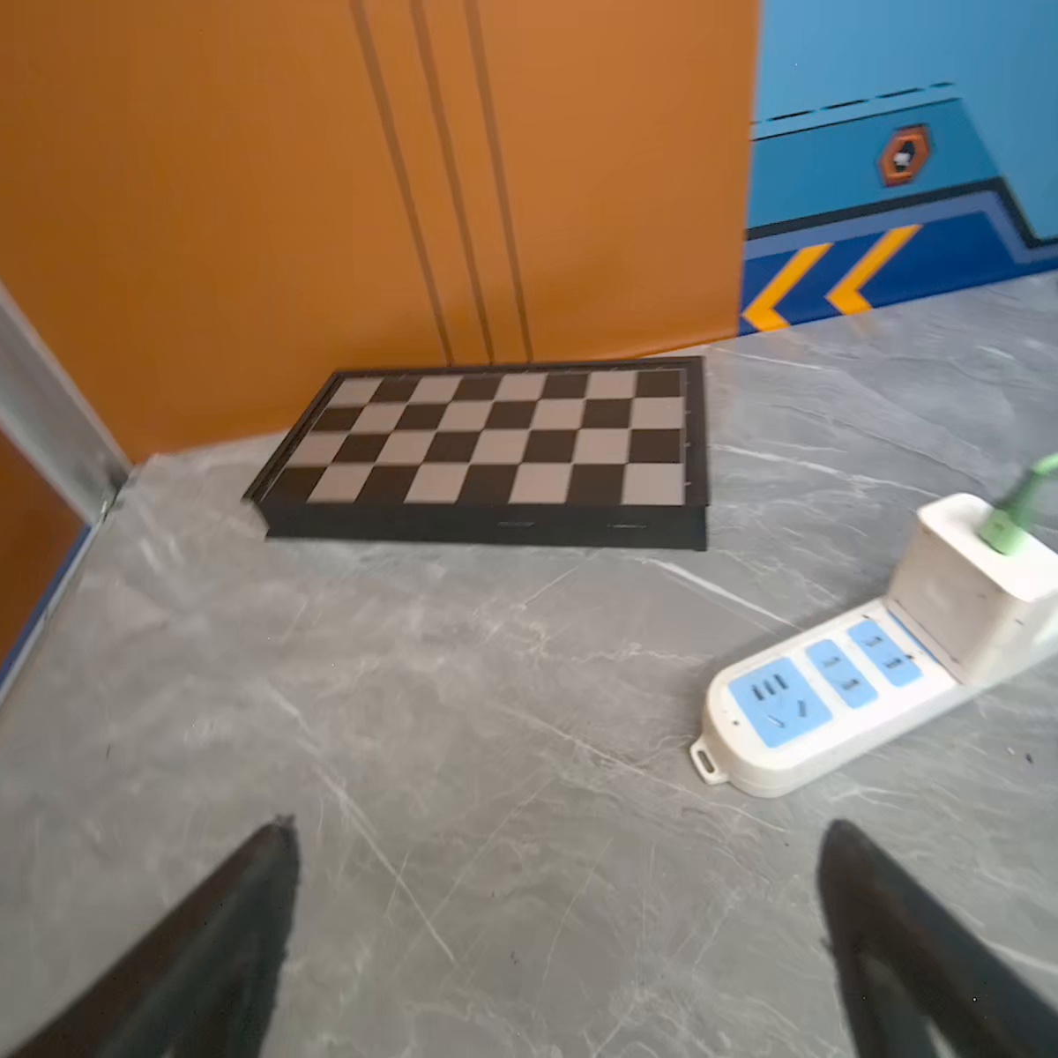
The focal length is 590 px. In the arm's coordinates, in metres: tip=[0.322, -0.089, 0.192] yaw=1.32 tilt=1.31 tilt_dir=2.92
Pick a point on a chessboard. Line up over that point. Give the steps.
Chessboard: pixel (528, 453)
Spot straight below the gripper: below the picture
Offset right in the picture: about -0.034 m
Offset up in the picture: about 0.290 m
Picture right, in the arm's axes = (cos(yaw), sin(yaw)) = (cos(1.32), sin(1.32)) = (0.248, 0.969)
Picture up, in the arm's axes = (-sin(yaw), cos(yaw)) = (-0.969, 0.248)
Move = offset right * picture right + offset up * picture up = -0.034 * (0.248, 0.969) + 0.290 * (-0.969, 0.248) = (-0.289, 0.039) m
Target = tip + move = (0.322, -0.089) + (-0.289, 0.039) = (0.033, -0.050) m
Length of the move = sqrt((-0.289)^2 + 0.039^2) = 0.292 m
Lined up to begin with (within 0.02 m)? 0.292 >= 0.02, so no
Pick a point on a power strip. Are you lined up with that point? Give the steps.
Power strip: pixel (845, 685)
Spot straight below the gripper: below the picture
Offset right in the picture: about 0.116 m
Offset up in the picture: about 0.115 m
Picture right, in the arm's axes = (cos(yaw), sin(yaw)) = (cos(1.32), sin(1.32)) = (0.248, 0.969)
Picture up, in the arm's axes = (-sin(yaw), cos(yaw)) = (-0.969, 0.248)
Move = offset right * picture right + offset up * picture up = 0.116 * (0.248, 0.969) + 0.115 * (-0.969, 0.248) = (-0.083, 0.141) m
Target = tip + move = (0.322, -0.089) + (-0.083, 0.141) = (0.239, 0.052) m
Length of the move = sqrt((-0.083)^2 + 0.141^2) = 0.164 m
Lined up (within 0.02 m)? 0.164 >= 0.02, so no
